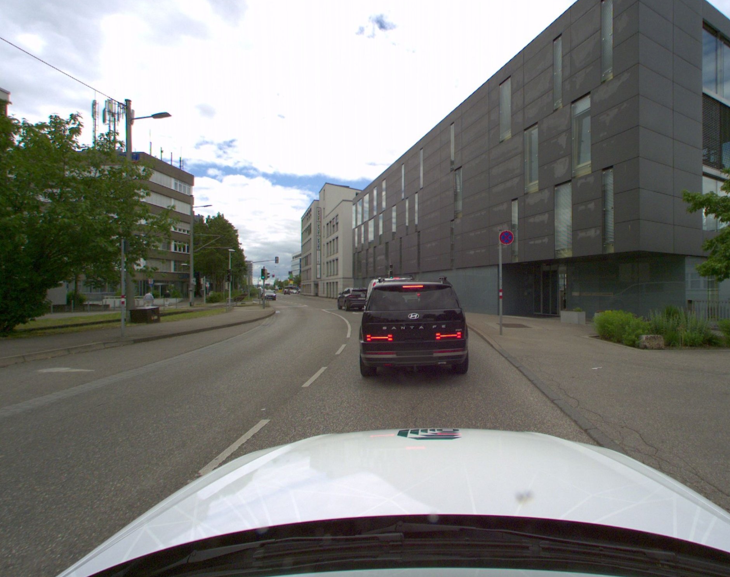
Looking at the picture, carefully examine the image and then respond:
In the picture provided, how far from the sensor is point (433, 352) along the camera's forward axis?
5.79 metres

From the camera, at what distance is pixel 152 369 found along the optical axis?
8.97 m

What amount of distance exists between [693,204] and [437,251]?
17.7 metres

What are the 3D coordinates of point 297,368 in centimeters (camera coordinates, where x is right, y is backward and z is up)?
(-127, -778, -157)

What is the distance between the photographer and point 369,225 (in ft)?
142

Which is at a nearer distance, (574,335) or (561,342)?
(561,342)

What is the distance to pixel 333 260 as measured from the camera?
211 feet

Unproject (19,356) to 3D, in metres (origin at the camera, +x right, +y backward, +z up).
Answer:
(-7.36, -9.49, -1.44)

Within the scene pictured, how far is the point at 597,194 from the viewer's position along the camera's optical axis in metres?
13.3

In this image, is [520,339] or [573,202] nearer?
[520,339]

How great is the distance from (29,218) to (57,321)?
13.1 meters

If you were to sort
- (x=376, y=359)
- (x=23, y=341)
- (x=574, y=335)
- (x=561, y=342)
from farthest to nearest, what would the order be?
(x=23, y=341)
(x=574, y=335)
(x=561, y=342)
(x=376, y=359)

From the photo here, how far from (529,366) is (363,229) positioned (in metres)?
40.9

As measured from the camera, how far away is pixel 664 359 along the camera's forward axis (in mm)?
6687

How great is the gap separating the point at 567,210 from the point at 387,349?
1295 cm

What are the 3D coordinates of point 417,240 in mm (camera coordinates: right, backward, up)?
(4367, -29990, 3785)

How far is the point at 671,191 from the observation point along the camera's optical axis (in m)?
12.3

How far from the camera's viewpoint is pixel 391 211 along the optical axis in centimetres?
3578

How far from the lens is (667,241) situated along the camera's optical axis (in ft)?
39.9

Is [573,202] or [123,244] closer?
[123,244]

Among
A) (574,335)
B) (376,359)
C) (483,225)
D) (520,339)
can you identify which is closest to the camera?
(376,359)

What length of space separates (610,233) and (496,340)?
24.4 feet

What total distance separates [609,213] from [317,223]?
64.9 meters
